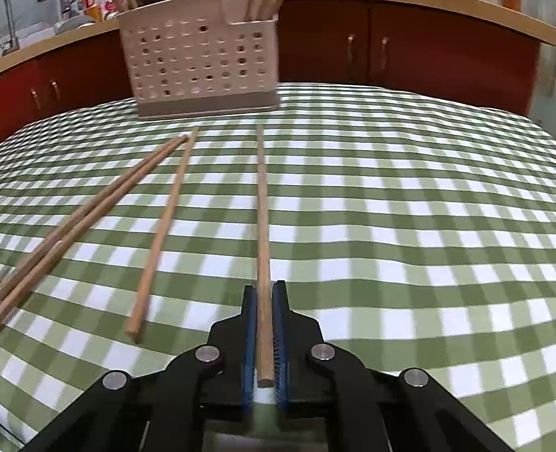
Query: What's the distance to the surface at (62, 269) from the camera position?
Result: 14.9 centimeters
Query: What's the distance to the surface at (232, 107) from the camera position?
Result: 32.8 centimeters
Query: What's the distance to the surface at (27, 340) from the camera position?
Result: 10.8 centimeters
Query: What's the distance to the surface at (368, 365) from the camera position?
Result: 10.6 centimeters
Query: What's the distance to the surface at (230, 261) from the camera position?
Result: 15.3 centimeters
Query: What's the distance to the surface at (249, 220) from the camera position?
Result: 18.0 centimeters
